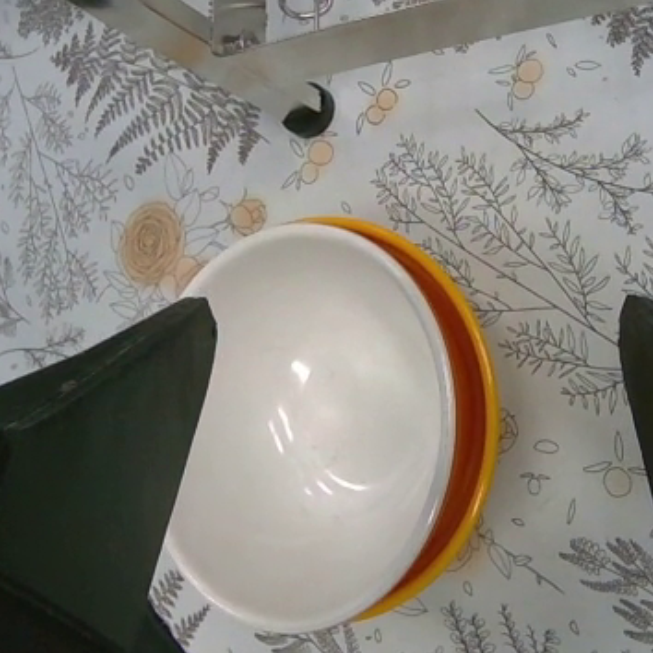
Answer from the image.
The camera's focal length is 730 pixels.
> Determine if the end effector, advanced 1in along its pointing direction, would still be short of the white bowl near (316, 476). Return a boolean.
false
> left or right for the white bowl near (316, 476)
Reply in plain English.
Aligning the TCP with the white bowl near (316, 476) requires a shift to the left.
